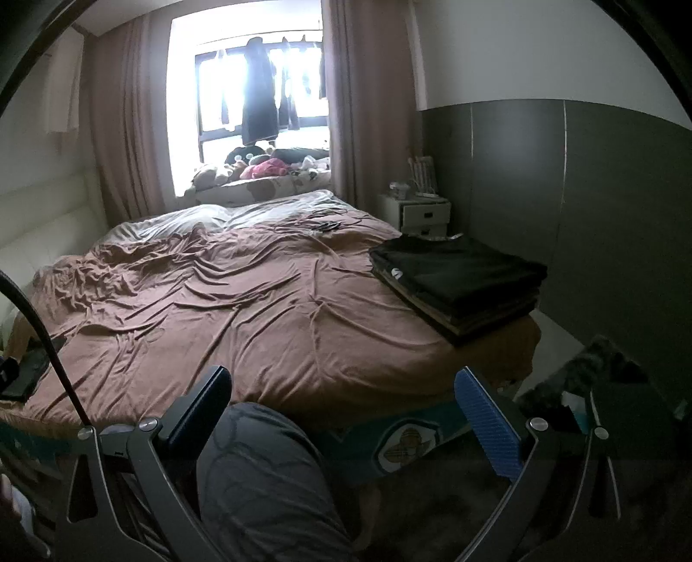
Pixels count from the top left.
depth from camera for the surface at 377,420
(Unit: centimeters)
It's 34.6 centimeters away.
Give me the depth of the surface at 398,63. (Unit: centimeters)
164.0 centimeters.
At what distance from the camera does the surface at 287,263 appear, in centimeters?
The surface at 287,263 sits about 70.5 centimeters away.
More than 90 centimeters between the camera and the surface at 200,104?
Yes
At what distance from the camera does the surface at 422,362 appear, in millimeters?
Its depth is about 351 millimeters.
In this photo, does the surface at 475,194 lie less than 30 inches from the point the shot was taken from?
No
